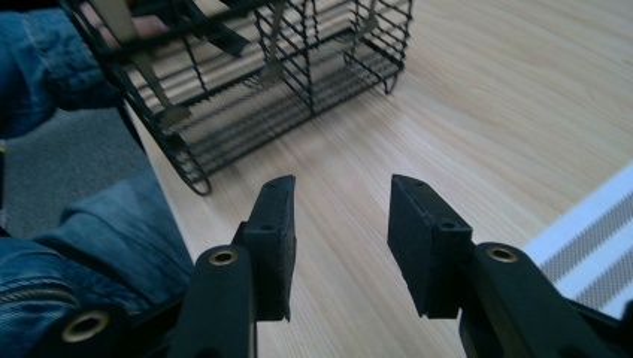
Q1. Which lies at the greater depth: point [433, 42] or point [118, 279]?
A1. point [433, 42]

Q2. Which of point [494, 94] and point [20, 224] is at the greater distance from the camera?
A2. point [20, 224]

Q3. How far away does point [211, 73] sit from the point where this was shot (cm)? Just the number.
A3. 33.5

Q4. Roughly how far is point [494, 94] from point [211, 73] in the actual scene (cm)? Just the number.
A4. 27.4

Q5. Depth estimate for point [582, 35], please. Use cm. Just the number.
A5. 32.8

Q6. Depth to point [524, 61], please. Use cm. Just the number.
A6. 31.1

